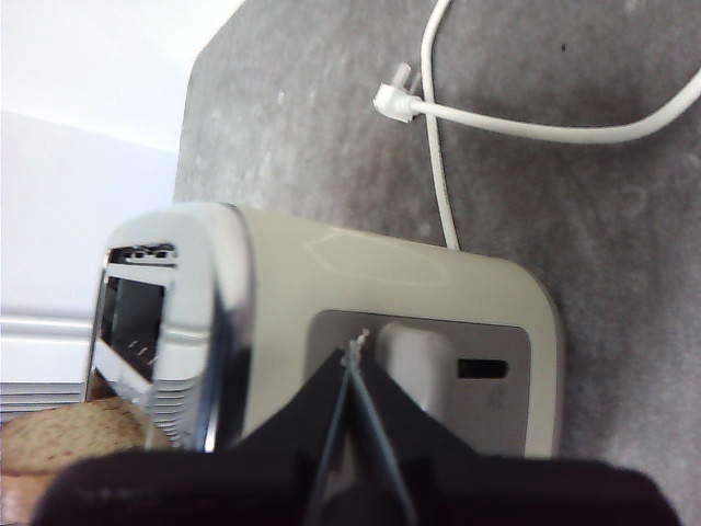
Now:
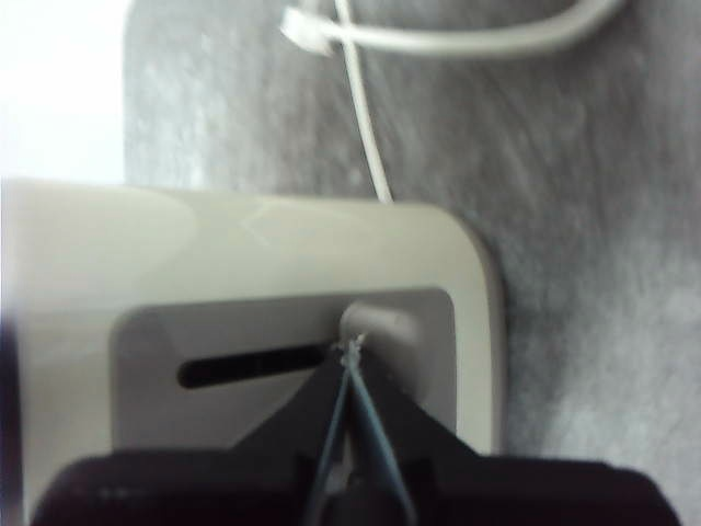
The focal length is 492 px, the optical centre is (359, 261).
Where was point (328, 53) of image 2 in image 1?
[409, 122]
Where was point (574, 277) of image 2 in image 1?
[630, 332]
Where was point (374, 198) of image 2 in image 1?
[444, 247]
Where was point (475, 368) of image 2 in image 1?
[541, 401]
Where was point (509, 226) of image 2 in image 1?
[572, 284]
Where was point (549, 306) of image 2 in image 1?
[605, 355]
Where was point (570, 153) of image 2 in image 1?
[631, 230]
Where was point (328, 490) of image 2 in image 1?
on the gripper
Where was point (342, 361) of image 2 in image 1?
on the gripper
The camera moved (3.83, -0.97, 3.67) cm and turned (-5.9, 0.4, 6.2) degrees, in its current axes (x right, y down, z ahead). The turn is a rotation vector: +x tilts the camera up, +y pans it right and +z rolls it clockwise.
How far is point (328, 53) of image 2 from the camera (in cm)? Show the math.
In image 1: (409, 122)
Lens distortion: small
With the camera's turn undone = (409, 122) rotated by (5.9, -0.4, -6.2) degrees = (389, 61)
Shift in x = 389 - 328 = 61 px
Pixels from centre = 389 - 359 = 30 px
Depth = (focal length · move right - pixels from centre · move ahead) / shift = (492 · 3.83 - 30 · 3.67) / 61 = (1884.36 - 110.1) / 61 = 1774.26 / 61 = 29.1 cm
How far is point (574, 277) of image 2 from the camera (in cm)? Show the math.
In image 1: (630, 332)
Lens distortion: small
With the camera's turn undone = (630, 332) rotated by (5.9, -0.4, -6.2) degrees = (627, 252)
Shift in x = 627 - 574 = 53 px
Pixels from centre = 627 - 359 = 268 px
Depth = (focal length · move right - pixels from centre · move ahead) / shift = (492 · 3.83 - 268 · 3.67) / 53 = (1884.36 - 983.56) / 53 = 900.8 / 53 = 17.0 cm
